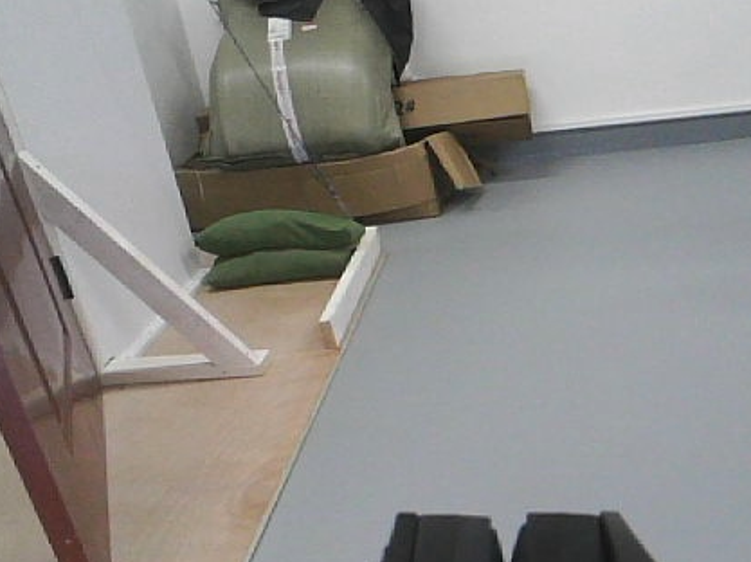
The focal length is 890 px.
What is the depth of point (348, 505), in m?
1.657
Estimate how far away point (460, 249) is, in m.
2.749
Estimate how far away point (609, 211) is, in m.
2.898
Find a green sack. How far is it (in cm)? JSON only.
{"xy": [265, 227], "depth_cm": 257.0}
